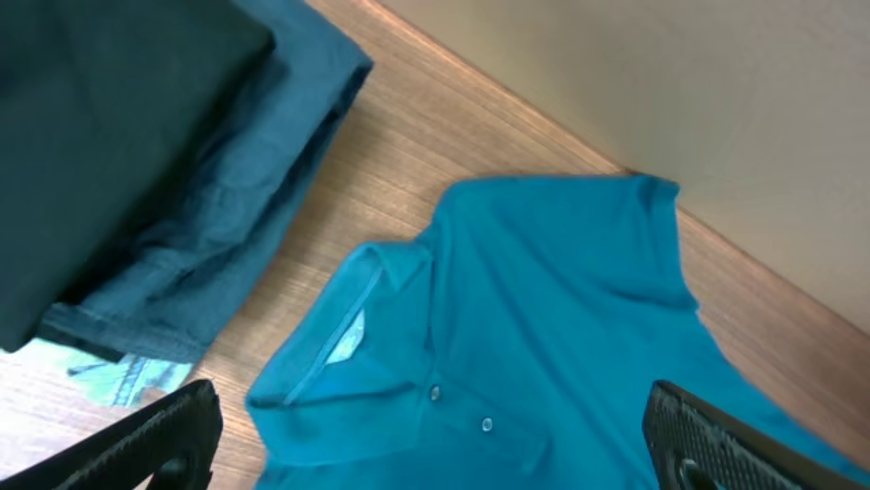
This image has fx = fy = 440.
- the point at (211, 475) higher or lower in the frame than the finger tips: lower
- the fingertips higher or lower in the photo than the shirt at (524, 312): lower
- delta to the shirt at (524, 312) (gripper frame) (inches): 3.4 to the right; 6.8 down; 11.1 forward
